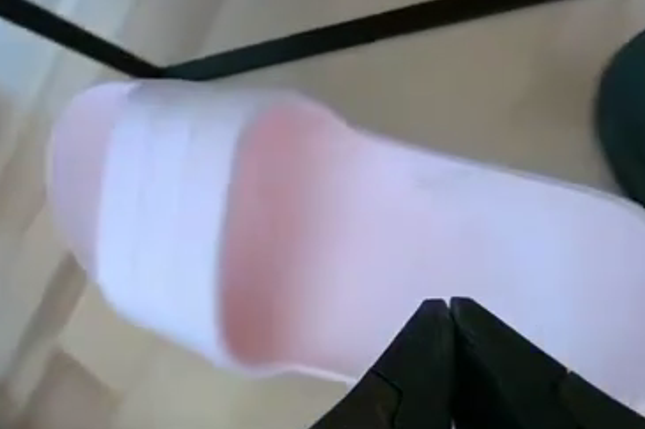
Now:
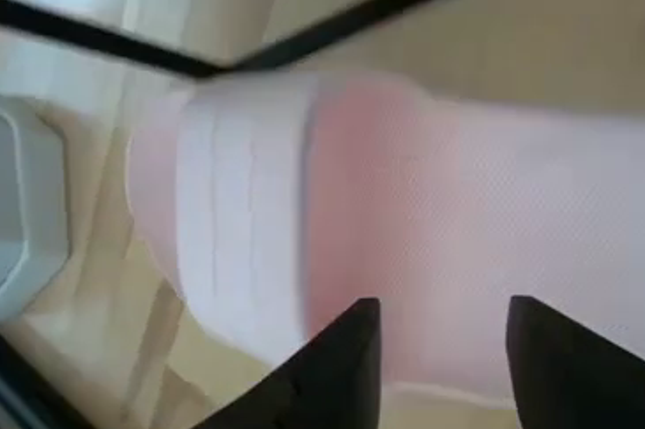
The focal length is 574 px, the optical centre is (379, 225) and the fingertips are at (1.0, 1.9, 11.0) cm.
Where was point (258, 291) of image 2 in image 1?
[173, 274]
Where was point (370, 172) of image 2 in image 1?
[285, 182]
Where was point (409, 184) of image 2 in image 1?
[316, 197]
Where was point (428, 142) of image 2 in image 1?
[338, 163]
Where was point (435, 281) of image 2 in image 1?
[328, 284]
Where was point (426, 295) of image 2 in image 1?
[319, 296]
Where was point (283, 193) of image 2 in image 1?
[215, 190]
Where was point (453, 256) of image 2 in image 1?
[346, 264]
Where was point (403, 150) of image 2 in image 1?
[316, 168]
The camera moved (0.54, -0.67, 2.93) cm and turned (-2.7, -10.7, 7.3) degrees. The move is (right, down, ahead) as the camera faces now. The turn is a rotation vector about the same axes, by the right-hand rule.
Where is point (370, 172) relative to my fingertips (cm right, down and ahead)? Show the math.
Same point in image 1: (285, 182)
Lens distortion: small
With the camera's turn undone = (285, 182) rotated by (2.7, 10.7, -7.3) degrees = (386, 161)
Disparity in x = 386 − 370 = 16 px
Pixels from centre = 386 − 379 = 7 px
Depth = (focal length × move right − pixels from centre × move ahead) / disparity = (574 × 0.54 − 7 × 2.93) / 16 = (309.96 − 20.51) / 16 = 289.45 / 16 = 18.1 cm
Right of the camera = (x − centre x) × depth / focal length = (370 − 379) × 18.1 / 574 = -0.3 cm
Down from the camera = (y − centre y) × depth / focal length = (172 − 225) × 18.1 / 574 = -1.7 cm
Offset = (right, down, depth) − fingertips = (-0.3, -1.7, 18.1) − (1.0, 1.9, 11.0) = (-1.3, -3.6, 7.1) cm
Is that point where the fingertips would close? no
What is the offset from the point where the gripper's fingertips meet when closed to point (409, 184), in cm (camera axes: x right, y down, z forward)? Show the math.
Same point in image 1: (316, 197)
Lens distortion: small
With the camera's turn undone = (316, 197) rotated by (2.7, 10.7, -7.3) degrees = (418, 171)
Disparity in y = 171 − 184 = -13 px
Pixels from centre = 171 − 225 = -54 px
Depth = (focal length × move down − pixels from centre × move ahead) / disparity = (574 × (-0.67) − (-54) × 2.93) / (-13) = (-384.58 − (-158.22)) / (-13) = -226.36 / (-13) = 17.4 cm
Right of the camera = (x − centre x) × depth / focal length = (409 − 379) × 17.4 / 574 = 0.9 cm
Down from the camera = (y − centre y) × depth / focal length = (184 − 225) × 17.4 / 574 = -1.2 cm
Offset = (right, down, depth) − fingertips = (0.9, -1.2, 17.4) − (1.0, 1.9, 11.0) = (-0.1, -3.1, 6.4) cm
Is that point where the fingertips would close? no
